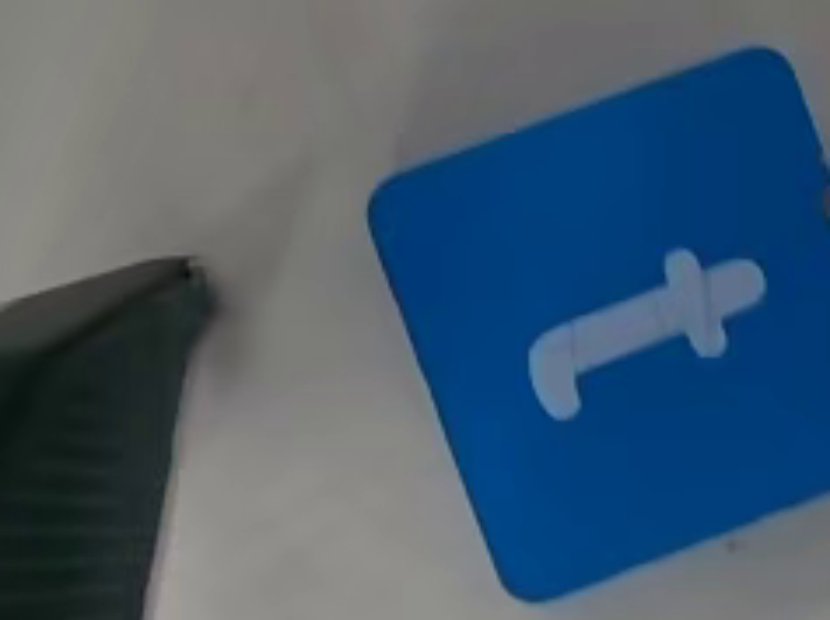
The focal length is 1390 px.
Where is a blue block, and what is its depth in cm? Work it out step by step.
Pixel: (639, 302)
Endpoints: (569, 112), (720, 531)
Apparent span = √((720 - 569)² + (531 - 112)²) = 445 px
Real span ≈ 2.9 cm
Distance = focal length · real span / apparent span = 1390 · 2.9 / 445 = 9.1 cm
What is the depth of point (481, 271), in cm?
9.2
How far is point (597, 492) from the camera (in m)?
0.091
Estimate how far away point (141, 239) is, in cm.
10.5
